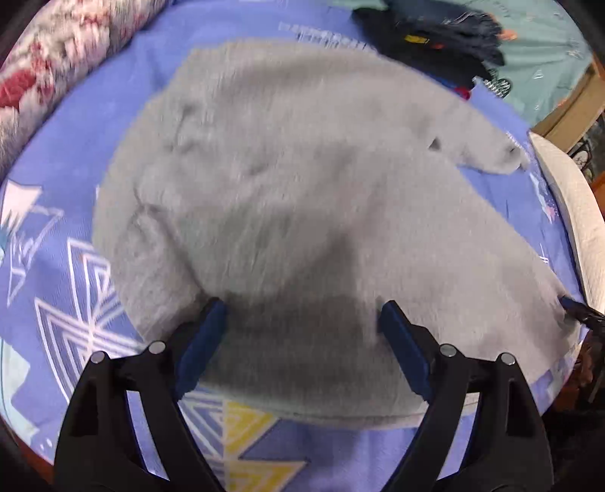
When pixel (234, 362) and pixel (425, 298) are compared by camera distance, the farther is pixel (425, 298).
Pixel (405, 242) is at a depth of 144 millimeters.
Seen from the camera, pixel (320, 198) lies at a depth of 142 millimeters.
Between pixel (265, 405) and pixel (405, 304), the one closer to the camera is pixel (265, 405).
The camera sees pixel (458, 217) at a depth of 167 millimeters.
